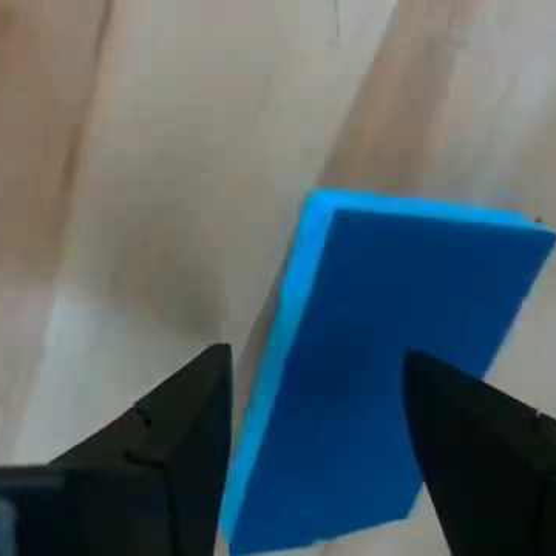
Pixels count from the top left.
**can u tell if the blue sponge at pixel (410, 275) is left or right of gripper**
Right!

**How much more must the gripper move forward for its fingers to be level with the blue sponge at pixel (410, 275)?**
It's 0.9 cm.

